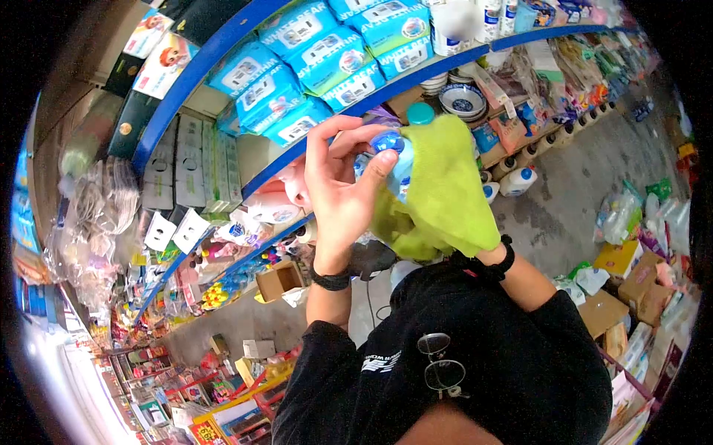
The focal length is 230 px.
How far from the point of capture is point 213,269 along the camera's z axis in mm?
1120

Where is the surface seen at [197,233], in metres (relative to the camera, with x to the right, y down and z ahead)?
(-0.433, 0.005, 0.492)

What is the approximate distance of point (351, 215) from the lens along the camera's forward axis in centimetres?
19.8

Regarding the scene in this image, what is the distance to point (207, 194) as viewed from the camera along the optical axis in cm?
51.3

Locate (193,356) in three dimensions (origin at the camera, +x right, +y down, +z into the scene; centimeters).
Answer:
(-234.4, 175.7, 220.2)

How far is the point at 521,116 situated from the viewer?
37.58 inches

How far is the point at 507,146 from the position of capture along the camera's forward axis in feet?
3.38

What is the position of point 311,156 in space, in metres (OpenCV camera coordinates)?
(-0.041, -0.063, 0.182)

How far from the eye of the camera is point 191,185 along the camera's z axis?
0.46 meters

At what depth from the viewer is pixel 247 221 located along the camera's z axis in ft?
3.04

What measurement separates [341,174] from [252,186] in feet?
1.65

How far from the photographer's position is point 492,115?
28.02 inches

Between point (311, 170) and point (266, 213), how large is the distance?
0.82 meters

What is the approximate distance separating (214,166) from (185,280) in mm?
896

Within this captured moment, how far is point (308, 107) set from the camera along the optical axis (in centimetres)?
49.0
